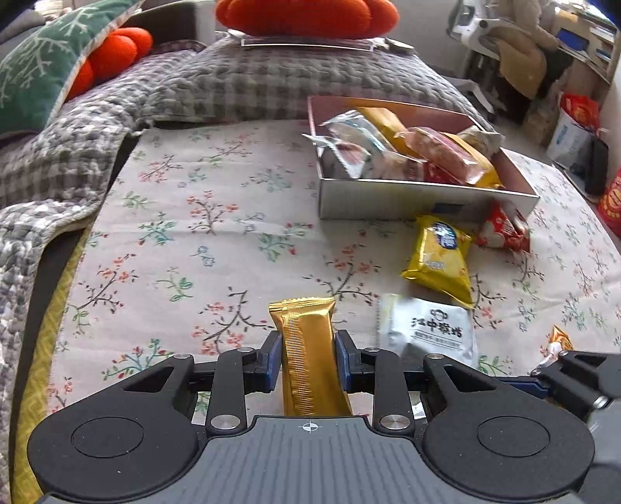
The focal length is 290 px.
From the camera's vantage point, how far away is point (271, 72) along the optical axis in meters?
0.340

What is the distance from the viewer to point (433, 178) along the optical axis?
0.254 m

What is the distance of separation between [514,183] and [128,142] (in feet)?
1.595

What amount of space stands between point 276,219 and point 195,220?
0.076 metres

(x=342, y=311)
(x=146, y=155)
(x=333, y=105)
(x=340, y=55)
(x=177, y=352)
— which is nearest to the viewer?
(x=177, y=352)

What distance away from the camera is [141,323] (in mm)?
184

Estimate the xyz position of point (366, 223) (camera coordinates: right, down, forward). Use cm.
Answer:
(5.1, -4.1, 26.2)

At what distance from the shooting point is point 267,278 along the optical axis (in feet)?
0.717

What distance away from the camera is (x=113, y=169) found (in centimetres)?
26.4

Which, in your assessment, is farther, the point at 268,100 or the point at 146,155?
the point at 268,100

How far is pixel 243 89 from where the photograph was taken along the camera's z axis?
0.340 m

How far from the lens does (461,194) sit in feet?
0.783

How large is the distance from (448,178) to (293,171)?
0.525ft

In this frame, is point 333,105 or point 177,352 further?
point 333,105

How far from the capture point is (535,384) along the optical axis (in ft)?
0.421

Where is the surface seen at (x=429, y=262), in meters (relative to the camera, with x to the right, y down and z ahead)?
(0.091, -0.004, 0.210)

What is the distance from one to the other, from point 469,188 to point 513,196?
62mm

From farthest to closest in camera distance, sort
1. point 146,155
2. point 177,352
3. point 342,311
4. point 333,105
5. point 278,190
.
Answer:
point 333,105
point 146,155
point 278,190
point 342,311
point 177,352

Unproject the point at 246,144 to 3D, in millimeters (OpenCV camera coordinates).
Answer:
(-79, -150, 325)

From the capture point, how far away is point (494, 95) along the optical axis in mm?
1388

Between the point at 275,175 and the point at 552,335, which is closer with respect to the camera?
the point at 552,335

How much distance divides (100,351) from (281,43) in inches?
20.43

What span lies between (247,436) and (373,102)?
40.2 centimetres
